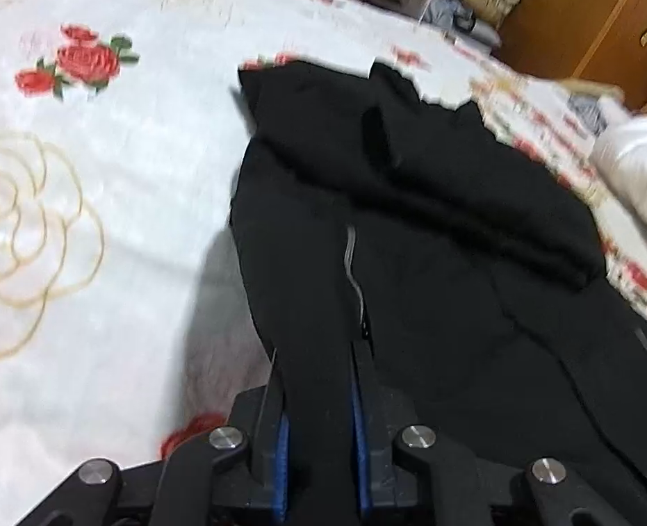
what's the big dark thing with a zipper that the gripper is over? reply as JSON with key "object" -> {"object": "black garment"}
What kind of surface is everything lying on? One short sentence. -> It's a white sheet with red flowers and gold line patterns.
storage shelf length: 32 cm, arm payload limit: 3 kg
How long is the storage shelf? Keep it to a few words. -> 32 cm
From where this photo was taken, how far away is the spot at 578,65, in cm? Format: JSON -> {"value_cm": 130.0}
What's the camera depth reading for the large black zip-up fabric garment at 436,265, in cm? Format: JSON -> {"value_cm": 38.1}
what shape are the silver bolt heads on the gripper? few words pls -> Round, flat discs
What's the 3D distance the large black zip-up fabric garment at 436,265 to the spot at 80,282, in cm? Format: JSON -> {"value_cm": 29.5}
